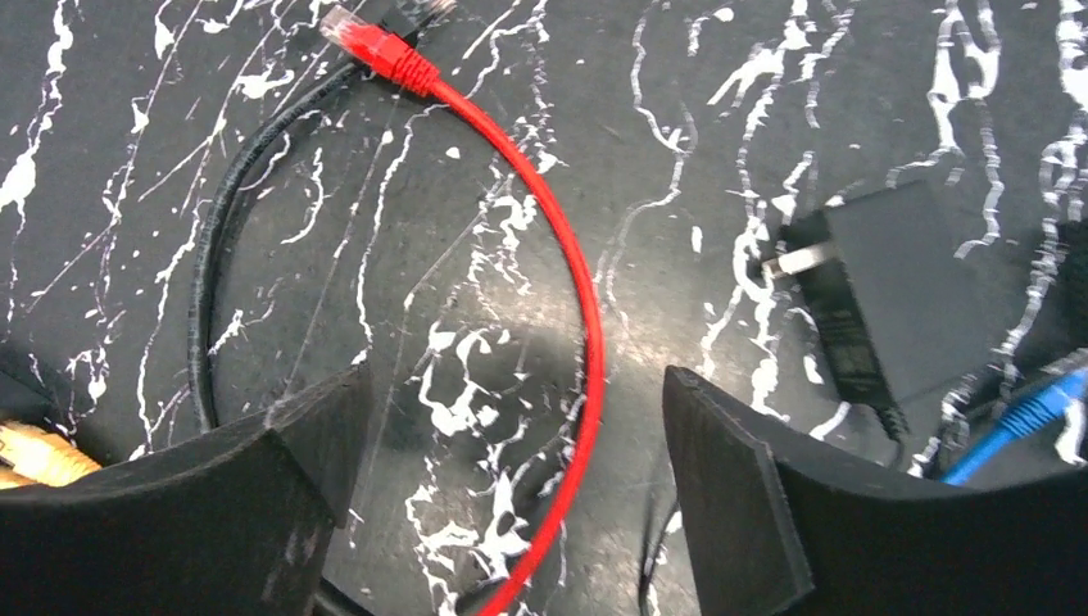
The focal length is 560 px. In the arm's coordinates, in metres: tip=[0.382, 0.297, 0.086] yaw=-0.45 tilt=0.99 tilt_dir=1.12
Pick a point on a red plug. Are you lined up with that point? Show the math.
Red plug: at (379, 48)
Spot straight below the gripper: (522, 379)
Offset right in the picture ≈ -0.051 m
Offset up in the picture ≈ 0.120 m
Picture right, in the arm's axes = (cos(yaw), sin(yaw)) = (cos(-0.45), sin(-0.45)) = (0.900, -0.435)
Picture up, in the arm's axes = (-sin(yaw), cos(yaw)) = (0.435, 0.900)
Move = offset right · picture right + offset up · picture up = -0.051 · (0.900, -0.435) + 0.120 · (0.435, 0.900) = (0.006, 0.130) m
Goal = tip + move = (0.382, 0.297) + (0.006, 0.130) = (0.388, 0.427) m
Distance to move = √(0.006² + 0.130²) = 0.130 m
Lined up (within 0.02 m)? 0.130 ≥ 0.02, so no
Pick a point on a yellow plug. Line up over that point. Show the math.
Yellow plug: at (39, 454)
Spot straight below the gripper: (522, 379)
Offset right in the picture ≈ -0.167 m
Offset up in the picture ≈ -0.025 m
Picture right, in the arm's axes = (cos(yaw), sin(yaw)) = (cos(-0.45), sin(-0.45)) = (0.900, -0.435)
Picture up, in the arm's axes = (-sin(yaw), cos(yaw)) = (0.435, 0.900)
Move = offset right · picture right + offset up · picture up = -0.167 · (0.900, -0.435) + (-0.025) · (0.435, 0.900) = (-0.161, 0.050) m
Goal = tip + move = (0.382, 0.297) + (-0.161, 0.050) = (0.221, 0.347) m
Distance to move = √((-0.161)² + 0.050²) = 0.169 m
Lined up before moving (within 0.02 m)? 0.169 ≥ 0.02, so no
